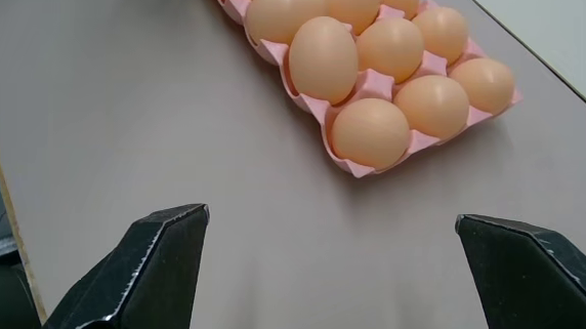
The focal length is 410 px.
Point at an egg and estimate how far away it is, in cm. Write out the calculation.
Pixel: (370, 131)
Edges: (335, 120), (408, 143)
Apparent size = √((408 - 335)² + (143 - 120)²) = 77 px
Real size ≈ 4.1 cm
Depth = focal length · real size / apparent size = 410 · 4.1 / 77 = 21.8 cm
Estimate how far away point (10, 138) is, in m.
0.213
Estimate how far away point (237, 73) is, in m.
0.267
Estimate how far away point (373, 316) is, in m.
0.193
